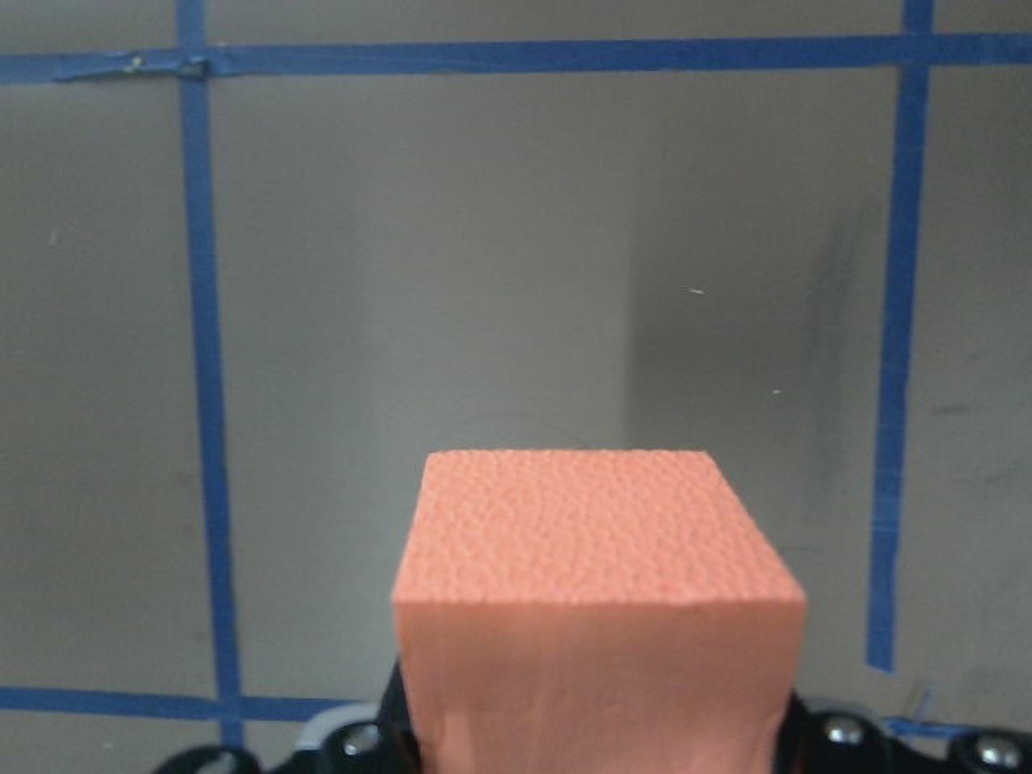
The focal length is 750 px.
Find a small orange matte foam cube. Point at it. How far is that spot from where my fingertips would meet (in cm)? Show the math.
Where the fingertips would meet: pixel (575, 659), depth ≈ 16.0 cm
Small orange matte foam cube: pixel (600, 616), depth ≈ 10.5 cm
Ahead = object depth - fingertip depth = 10.5 - 16.0 = -5.5 cm
Right of the fingertips ≈ -0.1 cm
Down from the fingertips ≈ -2.6 cm
Total distance = √(ahead² + right² + down²) = √((-5.5)² + (-0.1)² + (-2.6)²) = 6.1 cm
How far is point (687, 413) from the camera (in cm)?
26.4
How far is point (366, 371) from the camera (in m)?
0.269
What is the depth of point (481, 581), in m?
0.108
